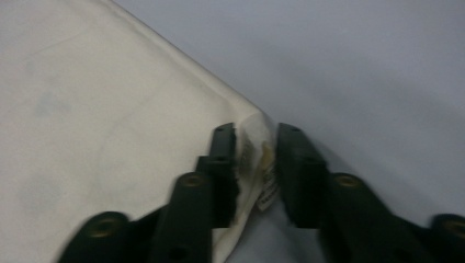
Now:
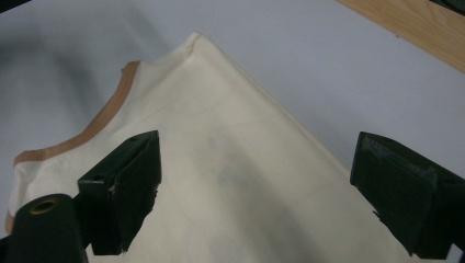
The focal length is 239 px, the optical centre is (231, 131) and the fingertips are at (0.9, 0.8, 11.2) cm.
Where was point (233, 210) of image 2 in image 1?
[51, 143]
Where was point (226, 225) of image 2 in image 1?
[39, 163]
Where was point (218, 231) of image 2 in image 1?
[29, 172]
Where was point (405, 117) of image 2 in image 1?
out of view
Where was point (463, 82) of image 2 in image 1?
out of view
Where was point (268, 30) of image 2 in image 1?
out of view
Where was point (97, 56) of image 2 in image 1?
out of view
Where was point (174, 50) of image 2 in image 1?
out of view
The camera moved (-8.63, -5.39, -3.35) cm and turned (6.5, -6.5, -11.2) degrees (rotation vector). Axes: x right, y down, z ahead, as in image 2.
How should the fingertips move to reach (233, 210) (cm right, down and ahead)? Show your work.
Same point in image 1: (51, 143)
Lens distortion: small
With the camera's turn undone = (51, 143) rotated by (-6.5, 6.5, 11.2) degrees = (88, 138)
Parallax in x = 88 - 233 = -145 px
Pixels from centre = 88 - 231 = -143 px
Depth = (focal length * move right - pixels from centre * move ahead) / parallax = (239 * (-8.63) - (-143) * (-3.35)) / (-145) = (-2062.57 - 479.05) / (-145) = -2541.62 / (-145) = 17.5 cm
Right of the camera = (x - centre x) * depth / focal length = (233 - 231) * 17.5 / 239 = 0.1 cm
Down from the camera = (y - centre y) * depth / focal length = (210 - 131) * 17.5 / 239 = 5.8 cm
From the fingertips = (right, down, depth) - fingertips = (0.1, 5.8, 17.5) - (0.9, 0.8, 11.2) = (-0.8, 5.0, 6.3) cm
Between the fingers? no
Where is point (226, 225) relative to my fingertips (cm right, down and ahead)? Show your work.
Same point in image 1: (39, 163)
Lens distortion: small
With the camera's turn undone = (39, 163) rotated by (-6.5, 6.5, 11.2) degrees = (73, 154)
Parallax in x = 73 - 226 = -153 px
Pixels from centre = 73 - 231 = -158 px
Depth = (focal length * move right - pixels from centre * move ahead) / parallax = (239 * (-8.63) - (-158) * (-3.35)) / (-153) = (-2062.57 - 529.3) / (-153) = -2591.87 / (-153) = 16.9 cm
Right of the camera = (x - centre x) * depth / focal length = (226 - 231) * 16.9 / 239 = -0.4 cm
Down from the camera = (y - centre y) * depth / focal length = (225 - 131) * 16.9 / 239 = 6.6 cm
From the fingertips = (right, down, depth) - fingertips = (-0.4, 6.6, 16.9) - (0.9, 0.8, 11.2) = (-1.3, 5.8, 5.7) cm
Between the fingers? no
